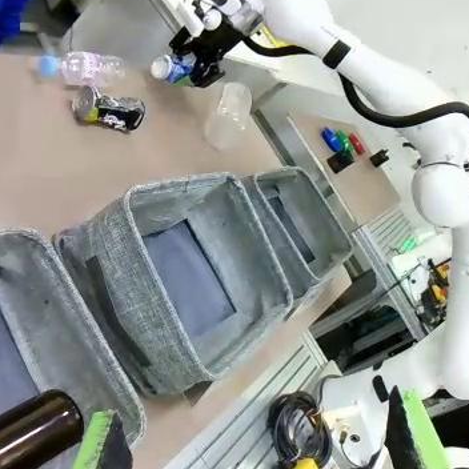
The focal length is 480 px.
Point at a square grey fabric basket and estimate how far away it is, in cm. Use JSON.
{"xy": [177, 271], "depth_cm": 66.6}
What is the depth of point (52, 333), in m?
0.446
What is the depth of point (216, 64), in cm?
86.2
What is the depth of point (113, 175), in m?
0.667
